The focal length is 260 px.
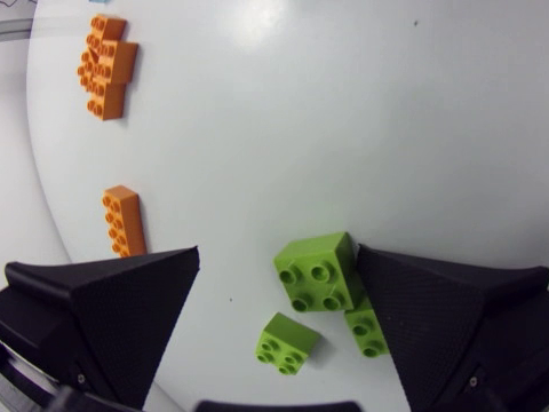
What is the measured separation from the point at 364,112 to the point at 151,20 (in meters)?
0.158

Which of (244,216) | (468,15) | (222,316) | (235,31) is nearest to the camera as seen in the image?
(468,15)

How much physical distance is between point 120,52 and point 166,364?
1.361ft

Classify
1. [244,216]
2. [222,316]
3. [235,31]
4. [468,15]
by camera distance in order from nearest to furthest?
[468,15] → [235,31] → [244,216] → [222,316]

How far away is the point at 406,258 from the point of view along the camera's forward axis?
78mm

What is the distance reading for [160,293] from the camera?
7.8cm

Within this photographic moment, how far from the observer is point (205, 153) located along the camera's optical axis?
142 millimetres

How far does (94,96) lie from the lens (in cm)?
16.1

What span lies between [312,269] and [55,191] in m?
0.540

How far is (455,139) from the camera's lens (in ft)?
0.260

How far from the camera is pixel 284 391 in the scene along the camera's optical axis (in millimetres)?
192

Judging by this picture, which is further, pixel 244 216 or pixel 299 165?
pixel 244 216

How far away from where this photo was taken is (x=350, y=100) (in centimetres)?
9.5

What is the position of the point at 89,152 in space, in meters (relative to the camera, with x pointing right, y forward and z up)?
(-0.205, 0.231, 0.055)

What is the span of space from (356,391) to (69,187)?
44.3 centimetres

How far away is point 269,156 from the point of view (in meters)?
0.123

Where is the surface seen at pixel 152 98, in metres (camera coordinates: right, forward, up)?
(-0.083, 0.152, 0.071)

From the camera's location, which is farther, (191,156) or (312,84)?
(191,156)

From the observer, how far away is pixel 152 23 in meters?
0.132

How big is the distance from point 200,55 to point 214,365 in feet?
0.917

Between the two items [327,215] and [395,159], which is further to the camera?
[327,215]

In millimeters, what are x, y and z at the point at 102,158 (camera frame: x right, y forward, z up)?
(-172, 215, 44)
